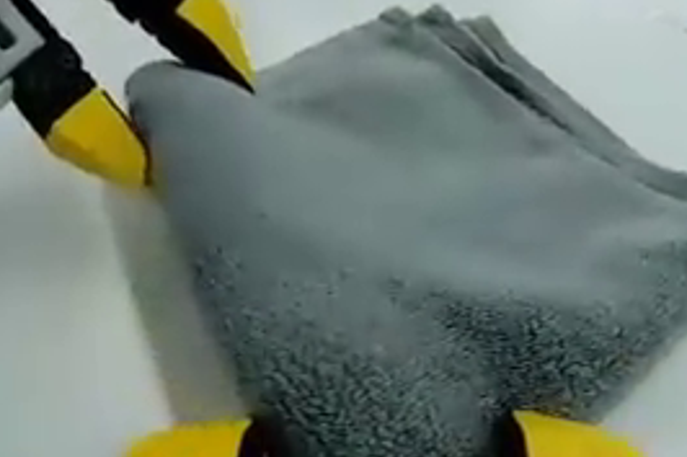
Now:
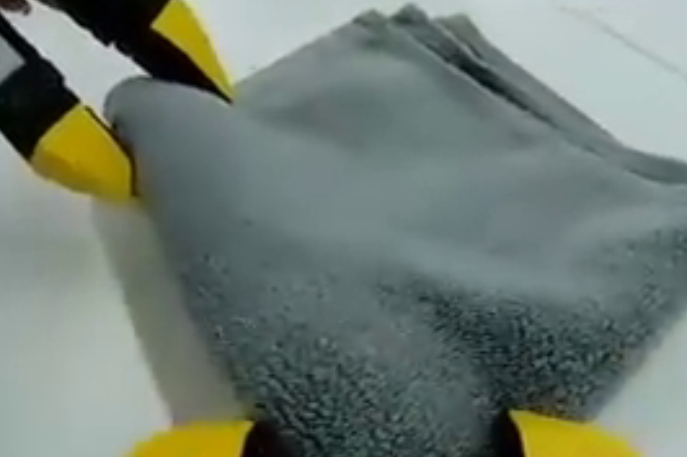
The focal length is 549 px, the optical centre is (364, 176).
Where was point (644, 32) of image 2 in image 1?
out of view
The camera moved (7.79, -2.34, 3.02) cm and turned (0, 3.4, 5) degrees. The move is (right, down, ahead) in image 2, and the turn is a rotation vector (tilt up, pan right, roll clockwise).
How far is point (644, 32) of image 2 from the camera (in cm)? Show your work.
In image 1: out of view, so can't triangulate
Depth by eye ≈ 37.5 cm
